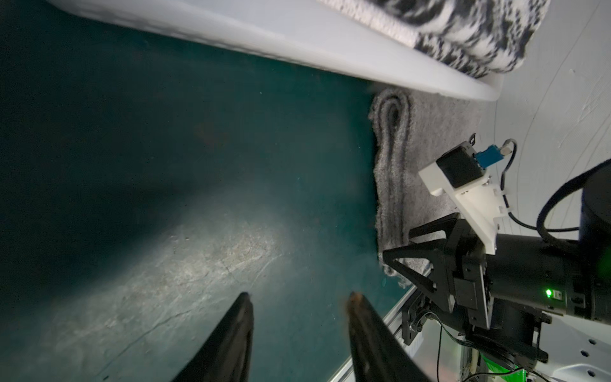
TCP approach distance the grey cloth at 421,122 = 19.4 cm
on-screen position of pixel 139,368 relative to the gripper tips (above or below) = below
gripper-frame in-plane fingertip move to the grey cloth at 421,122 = 13.8 cm right / 3.8 cm up
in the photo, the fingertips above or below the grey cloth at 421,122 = below
